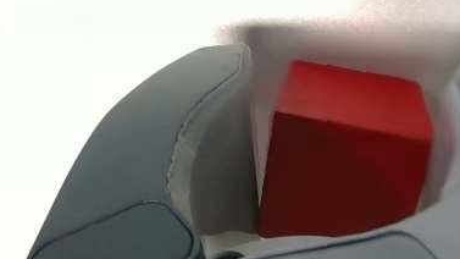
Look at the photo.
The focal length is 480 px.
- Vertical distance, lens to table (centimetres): 14.2
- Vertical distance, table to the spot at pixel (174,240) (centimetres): 9.4
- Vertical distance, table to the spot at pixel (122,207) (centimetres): 9.0
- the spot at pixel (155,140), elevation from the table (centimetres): 7.5
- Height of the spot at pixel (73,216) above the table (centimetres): 9.3
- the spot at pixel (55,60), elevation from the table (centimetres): 0.0
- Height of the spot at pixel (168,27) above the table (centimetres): 0.0
